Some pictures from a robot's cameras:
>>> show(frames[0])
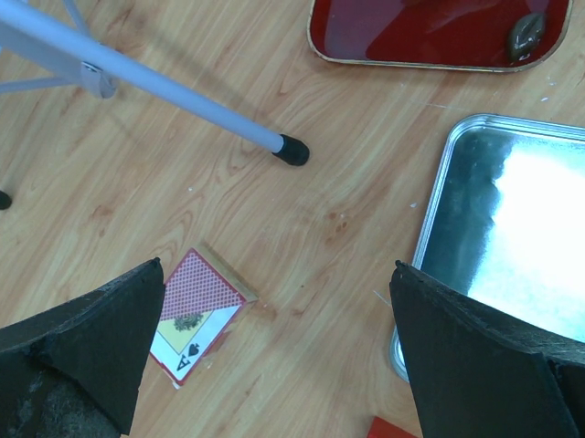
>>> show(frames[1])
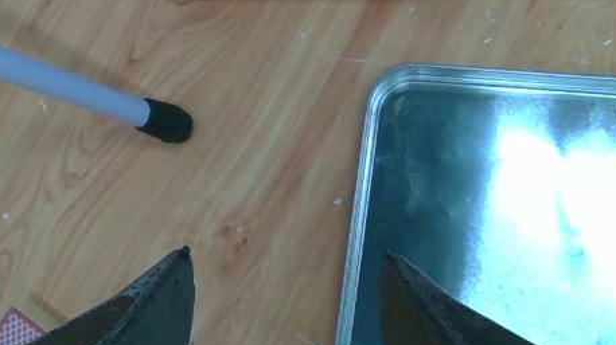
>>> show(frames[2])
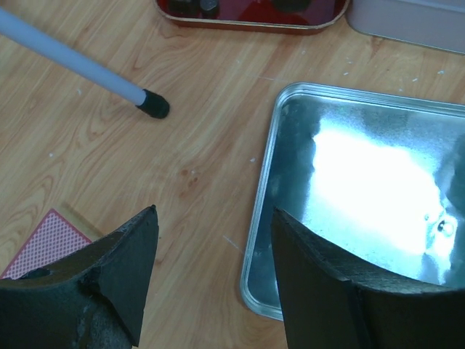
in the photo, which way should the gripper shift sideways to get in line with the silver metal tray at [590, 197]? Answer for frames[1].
right
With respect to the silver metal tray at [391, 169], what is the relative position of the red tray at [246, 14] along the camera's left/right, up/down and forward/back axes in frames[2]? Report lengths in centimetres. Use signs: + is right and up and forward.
-11.1, +13.8, +3.4
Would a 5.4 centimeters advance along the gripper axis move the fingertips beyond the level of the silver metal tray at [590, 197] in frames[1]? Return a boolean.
false
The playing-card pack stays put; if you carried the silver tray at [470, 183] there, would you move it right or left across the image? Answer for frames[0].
left
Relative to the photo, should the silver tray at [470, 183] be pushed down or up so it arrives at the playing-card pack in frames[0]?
down
